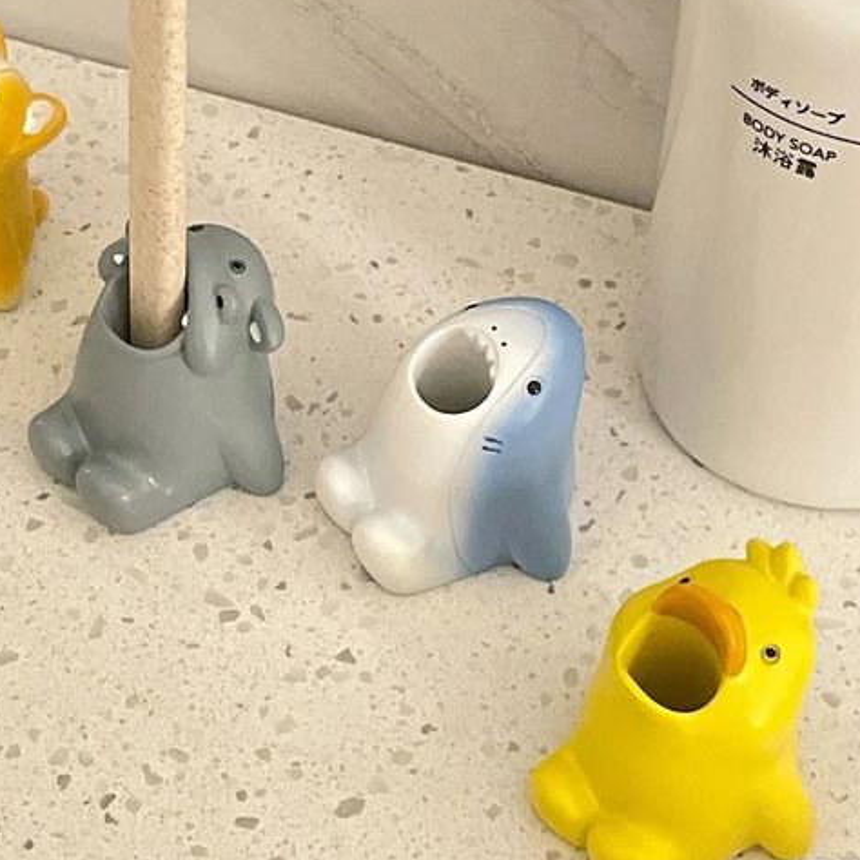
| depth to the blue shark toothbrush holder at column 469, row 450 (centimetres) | 61.2 |
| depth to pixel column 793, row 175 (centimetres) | 58.9 |
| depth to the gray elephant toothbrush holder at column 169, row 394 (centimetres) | 62.7 |
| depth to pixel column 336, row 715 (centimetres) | 61.4 |
